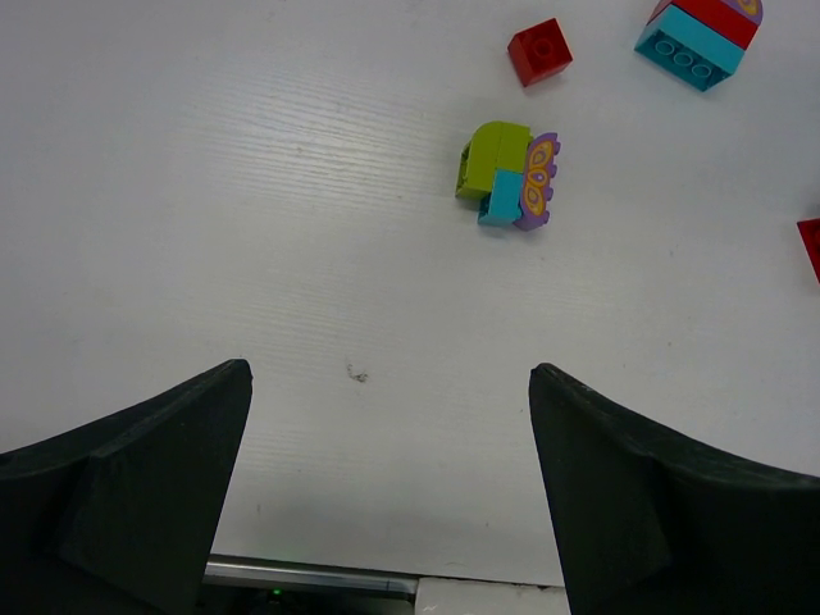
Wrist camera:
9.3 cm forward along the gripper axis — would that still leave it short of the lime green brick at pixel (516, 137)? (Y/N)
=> Y
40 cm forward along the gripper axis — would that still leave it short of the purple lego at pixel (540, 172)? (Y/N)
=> N
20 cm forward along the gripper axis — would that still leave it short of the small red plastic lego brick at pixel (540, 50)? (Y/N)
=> Y
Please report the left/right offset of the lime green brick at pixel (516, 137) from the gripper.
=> right: 7.8 cm
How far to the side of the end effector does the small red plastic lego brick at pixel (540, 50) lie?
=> right: 9.7 cm
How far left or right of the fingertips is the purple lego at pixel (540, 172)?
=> right: 9.4 cm
